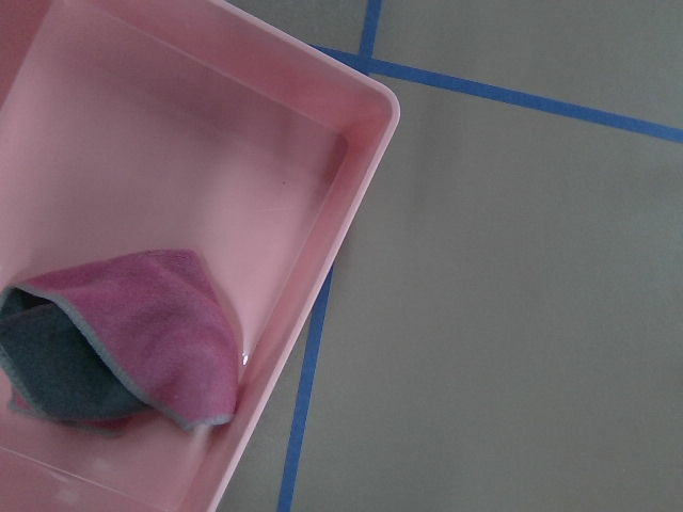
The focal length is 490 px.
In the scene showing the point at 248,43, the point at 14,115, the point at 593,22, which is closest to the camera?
the point at 248,43

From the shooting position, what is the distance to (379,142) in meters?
0.264

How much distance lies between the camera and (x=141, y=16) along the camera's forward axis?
31.0cm

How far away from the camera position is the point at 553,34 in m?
0.369

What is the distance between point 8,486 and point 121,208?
0.637 ft

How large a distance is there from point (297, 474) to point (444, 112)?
0.943ft

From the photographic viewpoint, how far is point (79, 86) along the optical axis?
12.96 inches

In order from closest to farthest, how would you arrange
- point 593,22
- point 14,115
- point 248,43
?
point 248,43 → point 14,115 → point 593,22

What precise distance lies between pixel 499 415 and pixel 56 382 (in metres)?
0.306

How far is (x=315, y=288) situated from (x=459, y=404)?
182 mm

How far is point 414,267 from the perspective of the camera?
1.199 feet

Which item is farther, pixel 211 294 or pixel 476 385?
pixel 476 385

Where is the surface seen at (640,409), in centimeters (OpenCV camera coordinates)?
(23.8, 12.4, 39.3)

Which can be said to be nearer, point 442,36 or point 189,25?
point 189,25

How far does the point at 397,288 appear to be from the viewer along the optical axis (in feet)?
1.197

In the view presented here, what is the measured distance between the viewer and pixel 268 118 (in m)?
0.344

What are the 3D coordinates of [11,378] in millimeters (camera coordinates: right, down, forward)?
(-184, 69, 272)

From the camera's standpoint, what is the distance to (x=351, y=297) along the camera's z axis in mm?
361

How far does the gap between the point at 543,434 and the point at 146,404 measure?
0.964 feet

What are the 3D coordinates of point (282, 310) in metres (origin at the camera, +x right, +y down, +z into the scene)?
(-0.041, 0.038, 0.331)

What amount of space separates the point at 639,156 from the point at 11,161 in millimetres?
454

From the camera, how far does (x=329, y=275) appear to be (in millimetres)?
359

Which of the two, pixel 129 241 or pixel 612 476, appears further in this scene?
pixel 612 476
